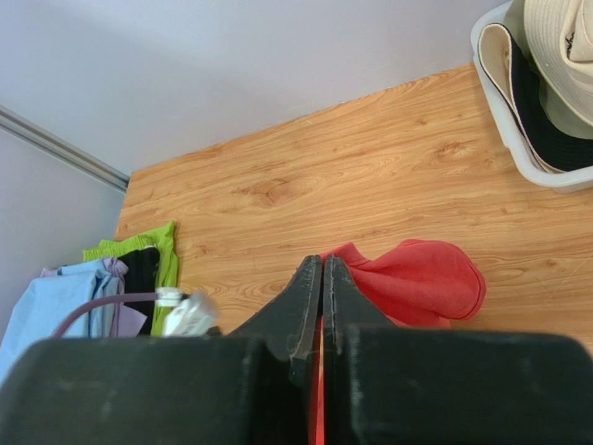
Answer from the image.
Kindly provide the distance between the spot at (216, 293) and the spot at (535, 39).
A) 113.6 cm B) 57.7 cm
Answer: B
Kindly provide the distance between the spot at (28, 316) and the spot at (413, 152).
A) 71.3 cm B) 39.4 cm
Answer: A
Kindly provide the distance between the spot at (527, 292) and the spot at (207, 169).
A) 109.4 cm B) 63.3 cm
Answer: B
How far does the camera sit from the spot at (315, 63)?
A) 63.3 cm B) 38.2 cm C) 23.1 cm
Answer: A
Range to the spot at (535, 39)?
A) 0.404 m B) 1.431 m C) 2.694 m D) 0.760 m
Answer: A
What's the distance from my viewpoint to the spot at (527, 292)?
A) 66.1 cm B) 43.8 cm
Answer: B
